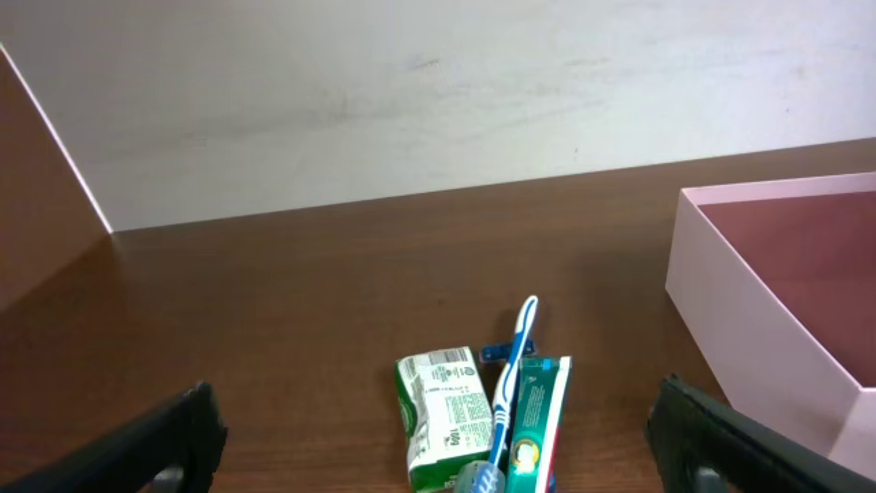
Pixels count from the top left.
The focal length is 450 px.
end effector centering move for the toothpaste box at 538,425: Right 5.6cm, down 12.7cm.
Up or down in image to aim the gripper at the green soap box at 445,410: Down.
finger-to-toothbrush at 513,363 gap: 21.2cm.
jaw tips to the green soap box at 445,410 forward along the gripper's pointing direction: 12.6cm.
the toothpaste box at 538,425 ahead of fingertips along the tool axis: 10.9cm.
